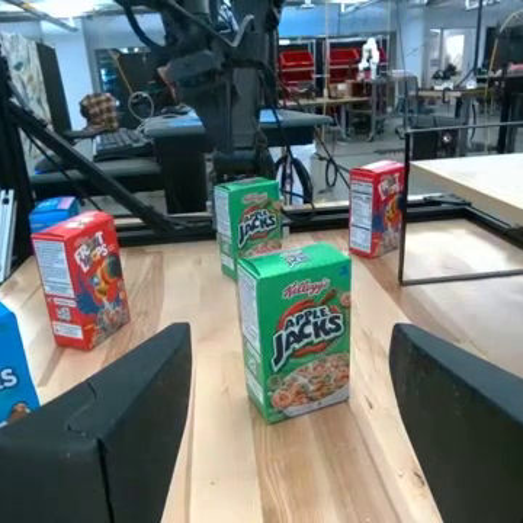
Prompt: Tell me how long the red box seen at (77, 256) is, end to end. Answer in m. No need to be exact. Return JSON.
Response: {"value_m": 0.13}

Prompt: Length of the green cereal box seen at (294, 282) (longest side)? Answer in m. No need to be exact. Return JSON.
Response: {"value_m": 0.13}

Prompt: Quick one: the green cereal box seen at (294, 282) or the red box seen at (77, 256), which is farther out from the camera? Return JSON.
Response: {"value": "red box"}

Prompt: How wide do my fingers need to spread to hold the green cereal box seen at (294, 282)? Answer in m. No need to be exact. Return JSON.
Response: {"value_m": 0.08}

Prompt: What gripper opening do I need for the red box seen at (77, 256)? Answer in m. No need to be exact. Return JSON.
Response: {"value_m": 0.07}

